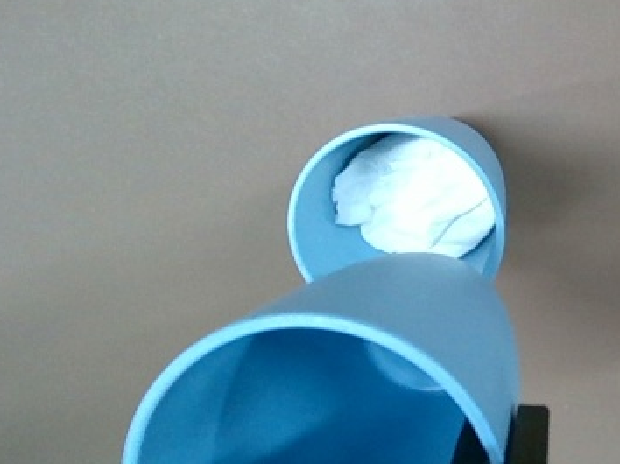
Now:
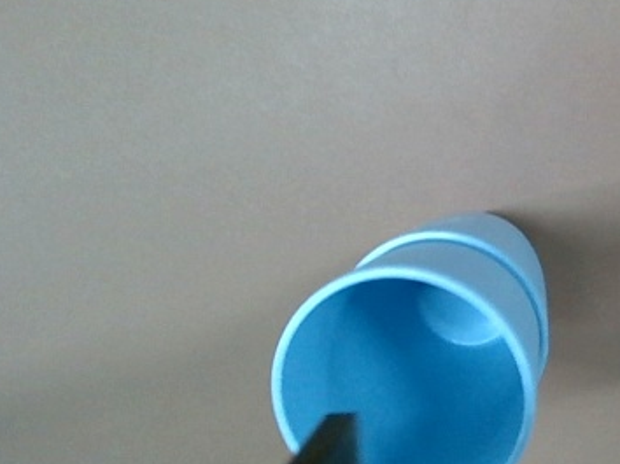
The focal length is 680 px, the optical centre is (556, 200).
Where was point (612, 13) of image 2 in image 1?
out of view
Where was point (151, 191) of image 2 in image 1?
[103, 106]
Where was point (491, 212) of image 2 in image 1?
[452, 118]
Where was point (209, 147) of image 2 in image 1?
[159, 59]
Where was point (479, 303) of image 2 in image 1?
moved
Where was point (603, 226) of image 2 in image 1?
[565, 130]
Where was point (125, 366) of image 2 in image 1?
[91, 285]
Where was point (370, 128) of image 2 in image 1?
[324, 35]
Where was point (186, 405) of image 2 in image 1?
[156, 321]
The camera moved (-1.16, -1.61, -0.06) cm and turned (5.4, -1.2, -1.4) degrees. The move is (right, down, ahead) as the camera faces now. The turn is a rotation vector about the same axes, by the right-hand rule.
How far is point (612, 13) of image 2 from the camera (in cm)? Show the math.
Match in image 1: out of view, so can't triangulate
Estimated depth ≈ 32.9 cm
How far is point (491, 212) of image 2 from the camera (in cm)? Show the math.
Match in image 1: (452, 118)
Lens distortion: small
Without the rotation = (452, 118) rotated by (-5.4, 1.2, 1.4) degrees = (468, 180)
Disparity in y = 180 − 212 = -32 px
Pixels from centre = 180 − 200 = -20 px
Depth = (focal length × move down − pixels from centre × move ahead) / disparity = (680 × (-1.61) − (-20) × (-0.06)) / (-32) = (-1094.8 − 1.2) / (-32) = -1096 / (-32) = 34.2 cm
